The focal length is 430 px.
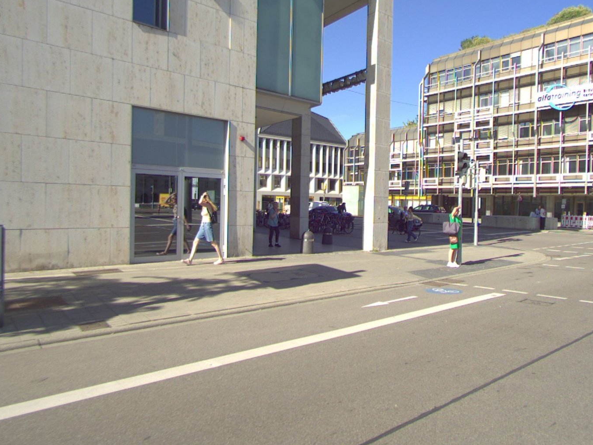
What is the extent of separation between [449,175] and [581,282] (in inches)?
1889

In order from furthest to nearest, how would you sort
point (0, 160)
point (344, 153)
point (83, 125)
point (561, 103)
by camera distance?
point (344, 153)
point (561, 103)
point (83, 125)
point (0, 160)

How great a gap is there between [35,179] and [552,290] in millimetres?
10508

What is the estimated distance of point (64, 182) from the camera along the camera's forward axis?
30.8 feet

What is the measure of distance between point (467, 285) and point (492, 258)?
5.27 meters

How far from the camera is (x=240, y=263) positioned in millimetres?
10722

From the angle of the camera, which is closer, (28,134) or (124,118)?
(28,134)

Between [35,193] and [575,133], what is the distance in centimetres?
4944

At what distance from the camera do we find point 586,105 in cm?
4269

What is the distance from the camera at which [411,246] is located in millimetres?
17048

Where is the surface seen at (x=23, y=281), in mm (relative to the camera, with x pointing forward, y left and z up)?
(8004, 4827, -1011)

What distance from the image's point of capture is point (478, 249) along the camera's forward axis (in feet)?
53.0

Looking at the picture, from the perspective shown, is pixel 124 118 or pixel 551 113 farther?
pixel 551 113

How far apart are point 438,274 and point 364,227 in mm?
5336

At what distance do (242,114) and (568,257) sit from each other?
1133 cm

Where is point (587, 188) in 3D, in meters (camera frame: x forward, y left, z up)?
(42.82, -29.89, 3.29)

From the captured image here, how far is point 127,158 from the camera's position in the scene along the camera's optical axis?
10.1 metres

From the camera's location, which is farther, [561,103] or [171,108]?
[561,103]

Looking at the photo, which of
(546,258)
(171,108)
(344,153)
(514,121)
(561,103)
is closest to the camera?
(171,108)

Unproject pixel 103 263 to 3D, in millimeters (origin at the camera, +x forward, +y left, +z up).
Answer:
(9896, 4263, -882)

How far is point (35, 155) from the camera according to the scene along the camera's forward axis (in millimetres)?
9030

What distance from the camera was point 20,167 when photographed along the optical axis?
8.89m

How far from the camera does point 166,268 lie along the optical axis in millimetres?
9609
